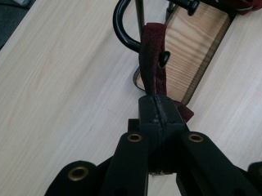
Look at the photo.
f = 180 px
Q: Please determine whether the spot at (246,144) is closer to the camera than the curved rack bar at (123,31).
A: No
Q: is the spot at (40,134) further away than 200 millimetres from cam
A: Yes
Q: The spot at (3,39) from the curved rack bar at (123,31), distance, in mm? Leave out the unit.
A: 1376
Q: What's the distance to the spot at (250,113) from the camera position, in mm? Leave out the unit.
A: 283
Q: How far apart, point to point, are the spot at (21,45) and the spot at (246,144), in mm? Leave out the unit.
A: 458
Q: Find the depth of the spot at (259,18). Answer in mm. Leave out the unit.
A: 304
